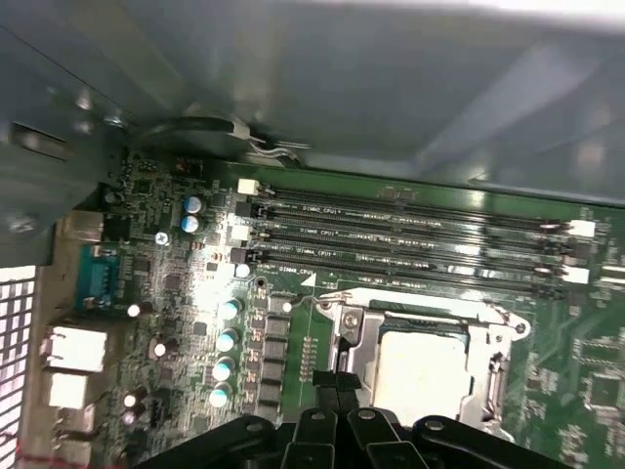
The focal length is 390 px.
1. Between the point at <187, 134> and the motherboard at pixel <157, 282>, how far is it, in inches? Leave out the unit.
3.1
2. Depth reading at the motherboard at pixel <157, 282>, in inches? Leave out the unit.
7.4
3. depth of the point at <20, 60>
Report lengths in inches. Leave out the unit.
3.7
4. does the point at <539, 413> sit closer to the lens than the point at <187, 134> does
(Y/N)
N
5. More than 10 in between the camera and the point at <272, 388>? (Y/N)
N
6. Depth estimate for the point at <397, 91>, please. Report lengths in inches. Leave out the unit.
3.8
